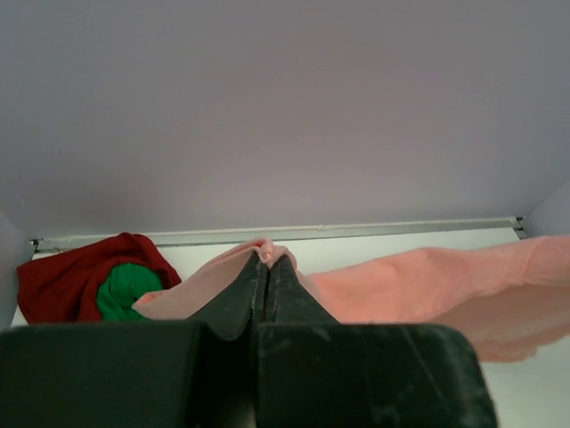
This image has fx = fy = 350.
Estimate how far point (173,33) lies from point (552,228) in the physical scene.
A. 36.7 inches
B. 23.5 inches
A
Need depth of point (342,264) from the camera.
A. 29.8 inches
B. 14.1 inches
A
Along the optical axis, what's the offset from point (83,176) to point (552,228)?
A. 9.8 inches
B. 15.8 inches
A
Relative to the camera, is point (497,167) nearer than point (549,195)?
A. Yes
B. No
A
how far between point (305,29) and point (549,195)
A. 6.2 inches
B. 10.5 inches
C. 17.7 inches
D. 30.0 inches
D
distance camera point (305,29)
A. 10.2 inches
B. 17.4 inches
C. 5.9 inches
D. 29.8 inches
B
How far off is point (173,33) from whoever took this picture?
A. 16.8 inches
B. 32.9 inches
A
